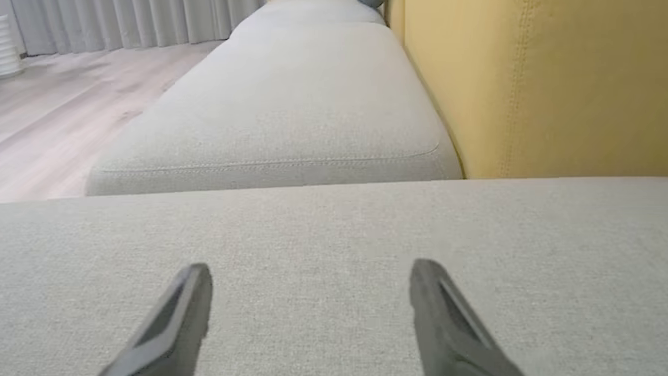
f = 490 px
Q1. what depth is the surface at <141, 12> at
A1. That's 377.3 centimetres.

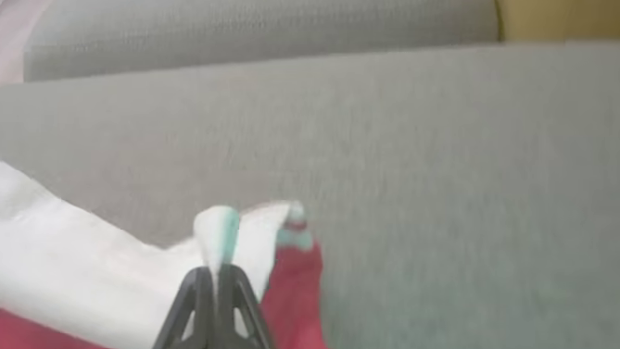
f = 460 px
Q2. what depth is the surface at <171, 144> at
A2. That's 26.4 centimetres.

